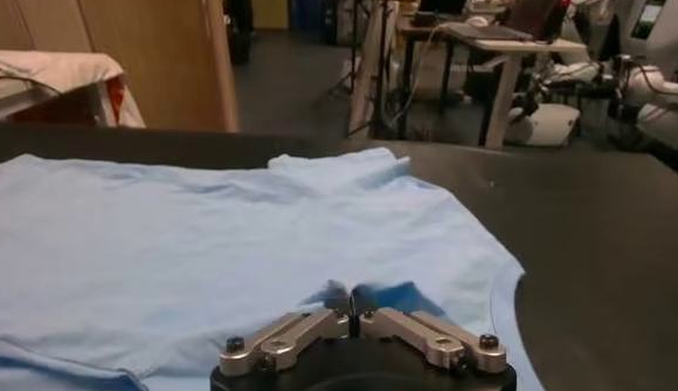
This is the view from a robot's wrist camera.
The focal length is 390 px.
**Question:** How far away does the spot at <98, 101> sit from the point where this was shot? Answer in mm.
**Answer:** That's 1130 millimeters.

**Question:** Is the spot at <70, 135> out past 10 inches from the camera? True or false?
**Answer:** True

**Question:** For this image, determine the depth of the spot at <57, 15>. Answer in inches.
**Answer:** It's about 64.6 inches away.

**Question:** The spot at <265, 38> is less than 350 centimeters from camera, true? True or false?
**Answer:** False

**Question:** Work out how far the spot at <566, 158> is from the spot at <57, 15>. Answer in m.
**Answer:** About 2.020 meters.

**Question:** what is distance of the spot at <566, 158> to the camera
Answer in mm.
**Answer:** 515 millimeters or so.

